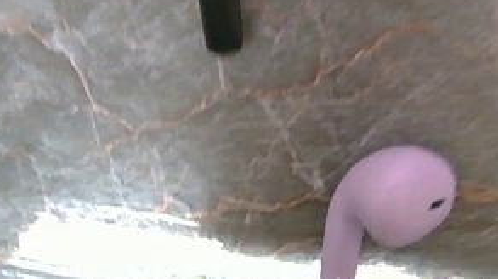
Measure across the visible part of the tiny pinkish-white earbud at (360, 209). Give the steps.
Actual size ~ 1.3 cm
Endpoints: (339, 186), (396, 247)
Size in the image = sqrt((396 - 339)**2 + (247 - 186)**2) = 83 px
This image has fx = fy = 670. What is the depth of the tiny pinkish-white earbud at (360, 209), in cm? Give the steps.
Depth = focal length * actual size / size in the image = 670 * 1.3 / 83 = 10.5 cm
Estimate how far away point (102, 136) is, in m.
0.113
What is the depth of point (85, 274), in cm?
11.9
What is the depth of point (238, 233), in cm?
11.4
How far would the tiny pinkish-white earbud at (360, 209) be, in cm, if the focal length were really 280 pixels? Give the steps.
Depth = focal length * actual size / size in the image = 280 * 1.3 / 83 = 4.4 cm
